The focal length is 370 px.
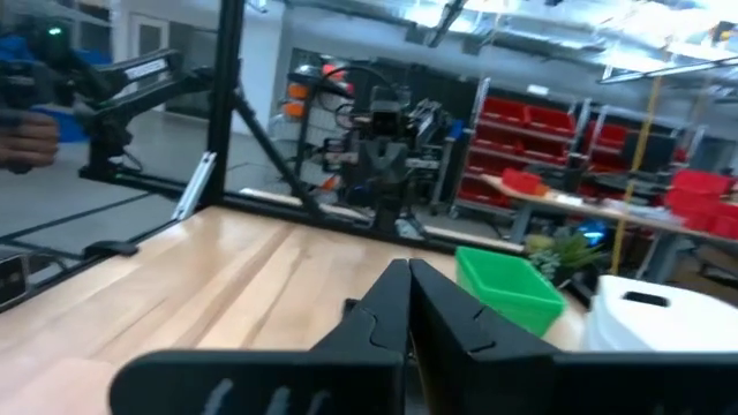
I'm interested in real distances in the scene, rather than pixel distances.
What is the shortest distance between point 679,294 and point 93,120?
0.951 m

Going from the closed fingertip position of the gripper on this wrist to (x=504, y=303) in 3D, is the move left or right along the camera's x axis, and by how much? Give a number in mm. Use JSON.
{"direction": "right", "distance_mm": 150}

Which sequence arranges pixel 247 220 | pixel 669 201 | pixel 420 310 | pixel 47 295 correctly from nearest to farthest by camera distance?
1. pixel 420 310
2. pixel 47 295
3. pixel 247 220
4. pixel 669 201

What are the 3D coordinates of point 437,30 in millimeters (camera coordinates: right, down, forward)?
(733, -1979, 4106)

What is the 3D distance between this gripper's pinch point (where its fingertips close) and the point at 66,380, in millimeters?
322

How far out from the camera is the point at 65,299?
1.242ft

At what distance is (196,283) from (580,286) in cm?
61.9

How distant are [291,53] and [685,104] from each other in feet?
14.638

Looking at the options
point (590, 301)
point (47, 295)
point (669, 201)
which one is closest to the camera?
point (47, 295)

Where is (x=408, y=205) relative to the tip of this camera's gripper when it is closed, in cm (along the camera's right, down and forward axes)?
(6.7, -2.7, 66.8)

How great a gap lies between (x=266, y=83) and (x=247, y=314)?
4.297 m

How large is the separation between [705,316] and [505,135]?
3943 mm

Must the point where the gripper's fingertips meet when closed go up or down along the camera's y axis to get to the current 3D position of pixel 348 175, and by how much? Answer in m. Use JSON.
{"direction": "up", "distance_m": 0.072}

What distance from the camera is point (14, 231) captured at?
199.6 centimetres

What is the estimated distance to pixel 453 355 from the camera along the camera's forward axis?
0.065 m

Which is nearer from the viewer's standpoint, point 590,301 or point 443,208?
point 590,301

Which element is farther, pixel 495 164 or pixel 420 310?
pixel 495 164

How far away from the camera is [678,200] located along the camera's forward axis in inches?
96.88

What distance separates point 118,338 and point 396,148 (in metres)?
0.389

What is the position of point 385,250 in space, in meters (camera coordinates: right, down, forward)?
(0.027, 0.077, 0.703)

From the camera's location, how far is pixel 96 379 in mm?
291

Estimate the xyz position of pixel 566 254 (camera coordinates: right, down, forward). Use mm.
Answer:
(337, 77, 640)

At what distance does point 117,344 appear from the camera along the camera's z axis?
332 millimetres

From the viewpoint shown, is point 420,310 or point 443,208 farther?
point 443,208

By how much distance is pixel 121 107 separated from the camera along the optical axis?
703 mm

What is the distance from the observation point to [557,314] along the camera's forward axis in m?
0.448

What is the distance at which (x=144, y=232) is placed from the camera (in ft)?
1.856
